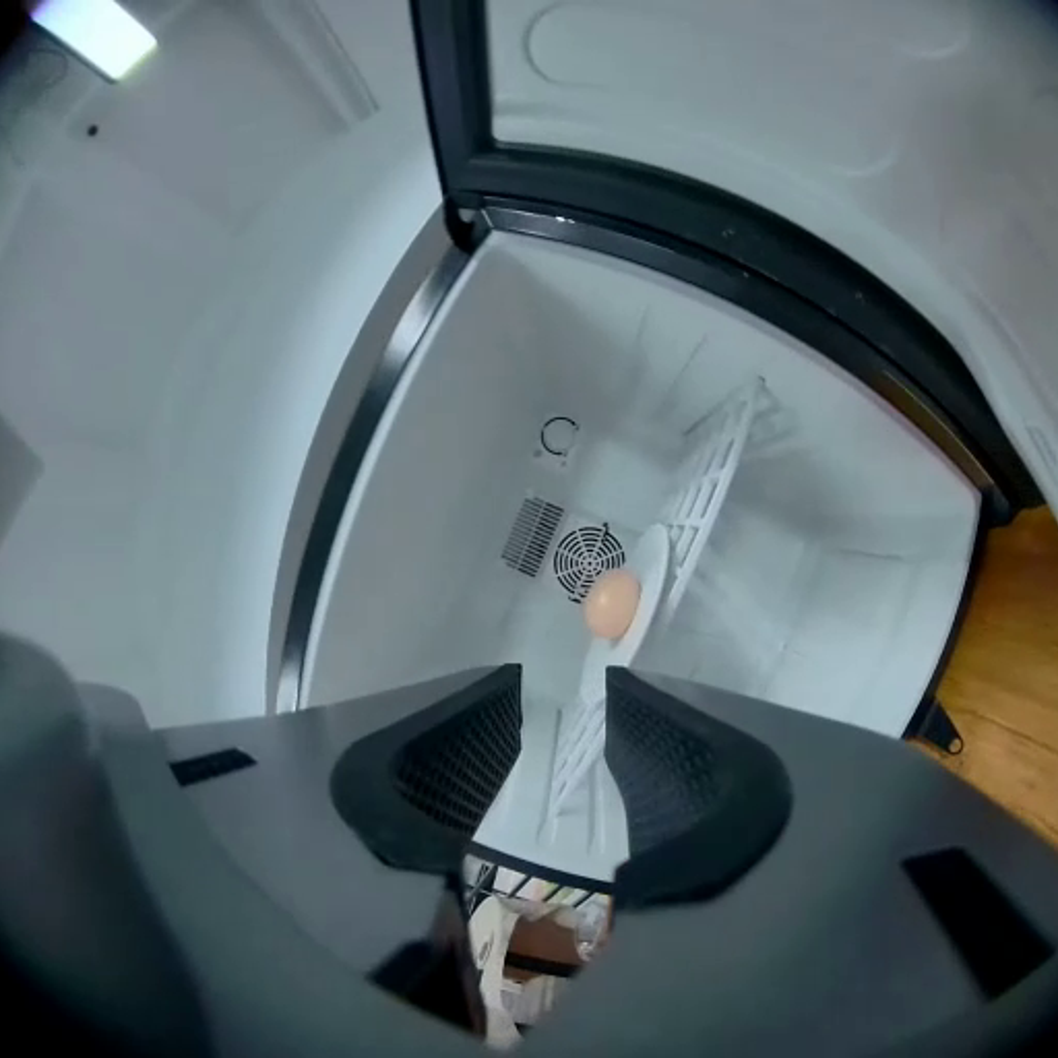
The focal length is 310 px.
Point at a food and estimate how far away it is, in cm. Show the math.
Pixel: (610, 606)
Edges: (598, 638), (625, 569)
Size in the image = sqrt((625 - 598)^2 + (638 - 569)^2) = 74 px
Physical size ≈ 5.7 cm
Depth = focal length * physical size / size in the image = 310 * 5.7 / 74 = 23.9 cm
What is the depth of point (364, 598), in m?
0.192
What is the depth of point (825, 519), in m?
0.300
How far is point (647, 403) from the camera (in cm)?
28.2
